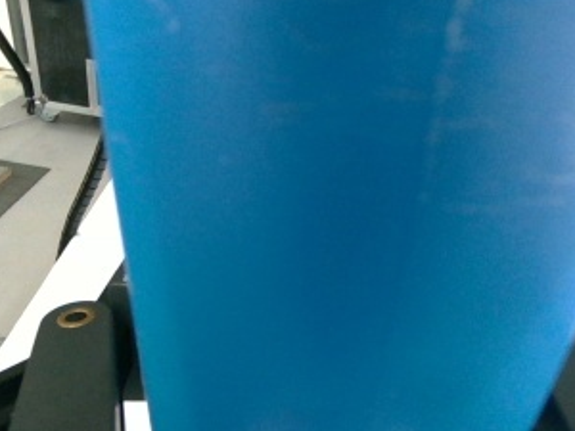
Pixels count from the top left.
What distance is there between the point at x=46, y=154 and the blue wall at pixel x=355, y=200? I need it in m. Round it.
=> ~2.09 m.
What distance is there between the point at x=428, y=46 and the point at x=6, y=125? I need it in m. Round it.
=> ~2.43 m.
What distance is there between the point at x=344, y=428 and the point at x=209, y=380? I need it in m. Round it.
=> ~0.02 m.
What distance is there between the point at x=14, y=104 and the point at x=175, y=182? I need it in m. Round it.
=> ~2.69 m.
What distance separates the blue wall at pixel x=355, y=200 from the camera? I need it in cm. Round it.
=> ~5 cm.
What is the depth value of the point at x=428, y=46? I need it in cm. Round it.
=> ~4 cm.
